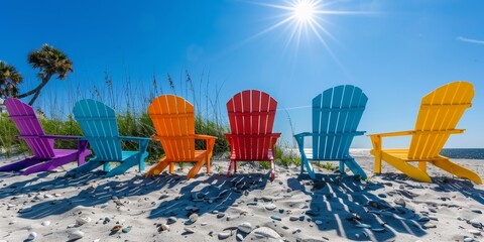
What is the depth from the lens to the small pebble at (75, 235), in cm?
171.1
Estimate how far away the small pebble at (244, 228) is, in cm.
178.1
